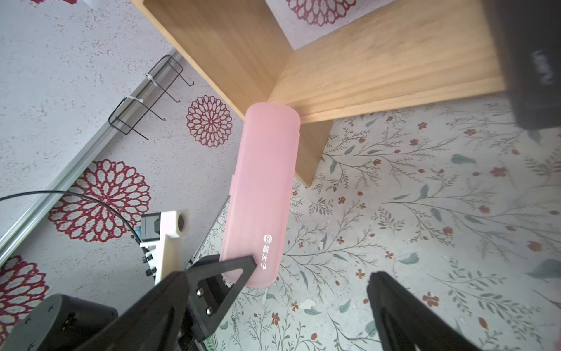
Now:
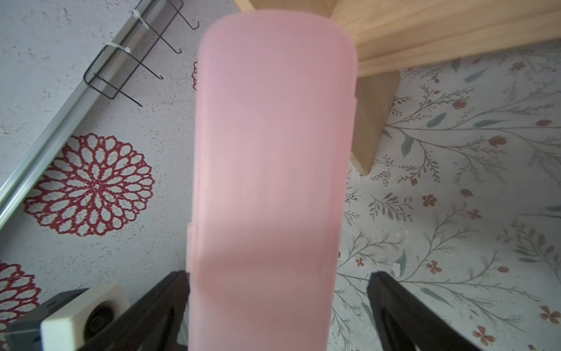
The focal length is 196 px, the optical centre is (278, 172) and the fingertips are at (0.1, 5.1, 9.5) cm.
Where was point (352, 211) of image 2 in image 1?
[299, 212]
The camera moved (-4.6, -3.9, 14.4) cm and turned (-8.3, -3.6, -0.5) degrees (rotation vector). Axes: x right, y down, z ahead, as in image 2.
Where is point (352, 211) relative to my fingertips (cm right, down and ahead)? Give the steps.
In image 1: (299, 212)
Lens distortion: small
Without the rotation = (299, 212) rotated by (8.3, 3.6, 0.5) degrees = (311, 184)
Parallax in x = 311 − 352 = -41 px
Pixels from centre = 311 − 278 = 33 px
Depth = (focal length × move right − pixels from centre × move ahead) ÷ parallax = (196 × (-4.6) − 33 × 14.4) ÷ (-41) = (-901.6 − 475.2) ÷ (-41) = -1376.8 ÷ (-41) = 33.6 cm
Right of the camera ≈ 12.9 cm
Down from the camera ≈ 6.3 cm
From the fingertips = (right, down, depth) − fingertips = (12.9, 6.3, 33.6) − (0.1, 5.1, 9.5) = (12.8, 1.2, 24.1) cm
Between the fingers? no
